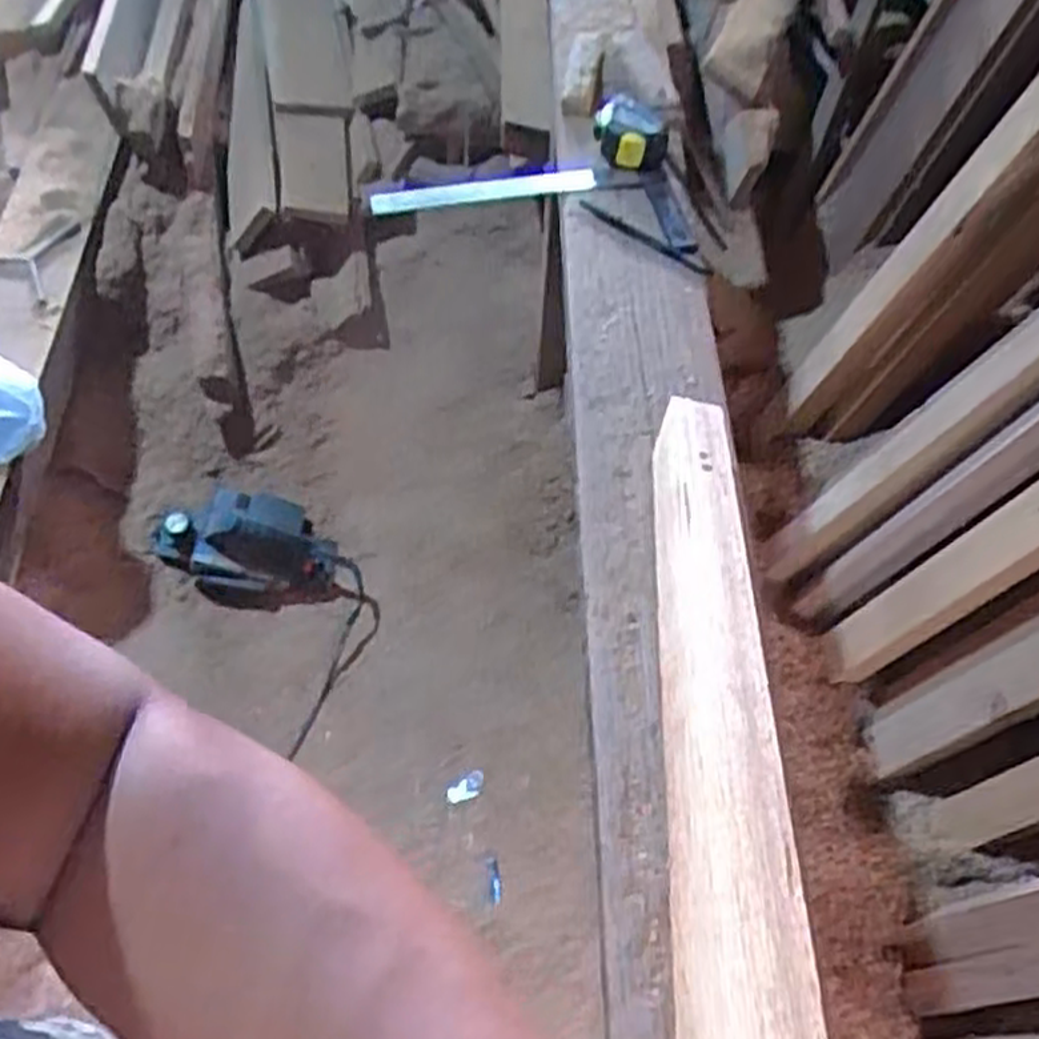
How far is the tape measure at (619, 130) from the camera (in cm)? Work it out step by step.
Endpoints: (366, 195), (664, 160)
Physical size: about 28.6 cm
Apparent size = sqrt((664 - 366)^2 + (195 - 160)^2) = 300 px
Focal length: about 960 px
Distance = focal length * physical size / apparent size = 960 * 28.6 / 300 = 91.5 cm
